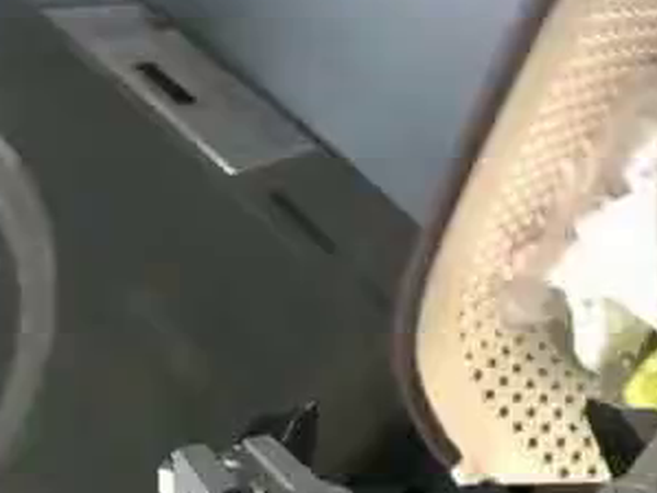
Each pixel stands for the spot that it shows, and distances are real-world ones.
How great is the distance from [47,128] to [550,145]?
17.87 inches

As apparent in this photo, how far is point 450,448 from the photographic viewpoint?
0.425 m

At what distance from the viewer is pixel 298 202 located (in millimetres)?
657

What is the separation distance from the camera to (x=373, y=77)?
0.661 m

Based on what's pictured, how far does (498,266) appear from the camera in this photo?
0.436m

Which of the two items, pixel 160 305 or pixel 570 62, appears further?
pixel 160 305

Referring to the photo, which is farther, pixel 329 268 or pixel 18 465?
pixel 329 268

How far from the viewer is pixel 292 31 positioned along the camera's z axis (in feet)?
2.336

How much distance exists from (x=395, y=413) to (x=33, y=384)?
25.1 cm

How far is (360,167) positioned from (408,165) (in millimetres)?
59

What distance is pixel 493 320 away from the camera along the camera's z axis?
0.461 meters

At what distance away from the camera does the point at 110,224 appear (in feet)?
1.968

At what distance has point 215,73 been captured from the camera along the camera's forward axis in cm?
77.7

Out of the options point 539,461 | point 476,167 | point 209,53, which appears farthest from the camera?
point 209,53

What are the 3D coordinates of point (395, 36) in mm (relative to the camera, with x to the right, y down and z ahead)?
(59, -183, 631)

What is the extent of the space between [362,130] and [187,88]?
186 mm

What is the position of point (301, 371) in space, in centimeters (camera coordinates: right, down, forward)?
(-1.8, 9.2, 53.8)

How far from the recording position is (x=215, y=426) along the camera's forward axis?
1.629ft

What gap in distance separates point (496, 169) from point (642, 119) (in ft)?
0.312

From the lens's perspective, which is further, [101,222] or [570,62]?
[101,222]

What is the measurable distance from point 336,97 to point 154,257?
0.237 metres

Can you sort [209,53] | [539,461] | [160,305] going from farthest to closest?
[209,53]
[160,305]
[539,461]

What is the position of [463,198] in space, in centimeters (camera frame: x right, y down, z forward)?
(6.7, -2.4, 35.4)
